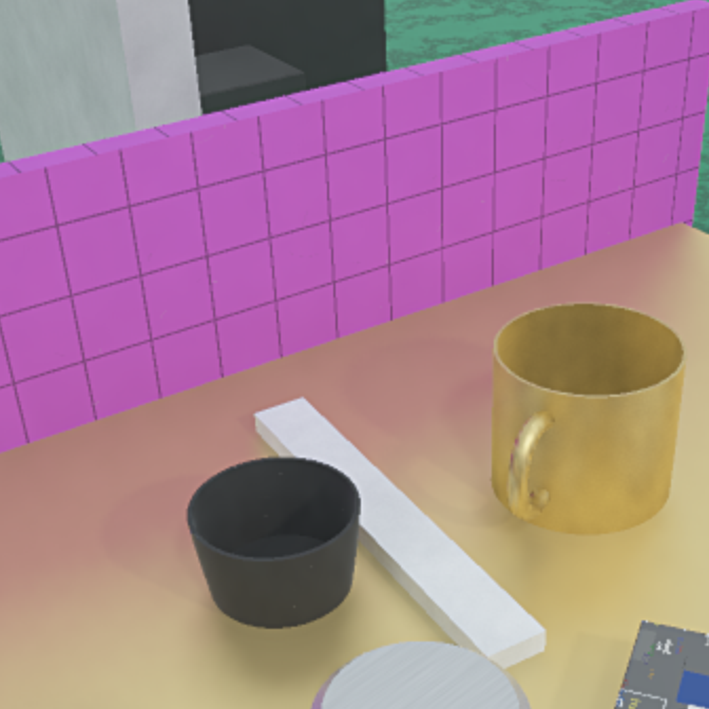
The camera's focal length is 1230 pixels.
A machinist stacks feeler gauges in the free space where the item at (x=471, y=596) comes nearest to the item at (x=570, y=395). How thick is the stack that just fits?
3.0 cm
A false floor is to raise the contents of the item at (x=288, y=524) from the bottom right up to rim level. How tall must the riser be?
4.3 cm
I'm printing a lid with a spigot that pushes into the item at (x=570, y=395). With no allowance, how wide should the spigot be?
9.1 cm
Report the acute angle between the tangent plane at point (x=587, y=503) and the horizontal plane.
90°
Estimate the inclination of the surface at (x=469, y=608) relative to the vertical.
90°
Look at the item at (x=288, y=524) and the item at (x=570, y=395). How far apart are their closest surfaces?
6.9 cm
